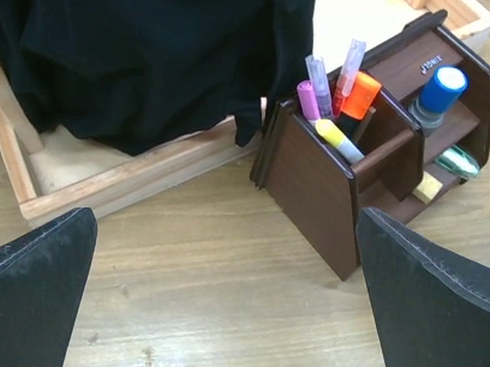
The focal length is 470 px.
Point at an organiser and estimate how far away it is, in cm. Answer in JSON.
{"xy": [322, 191], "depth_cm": 38.6}
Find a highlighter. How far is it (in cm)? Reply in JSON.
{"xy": [330, 133], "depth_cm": 35.9}
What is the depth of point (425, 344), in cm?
9.6
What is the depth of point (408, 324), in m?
0.11
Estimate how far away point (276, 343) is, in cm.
40.5
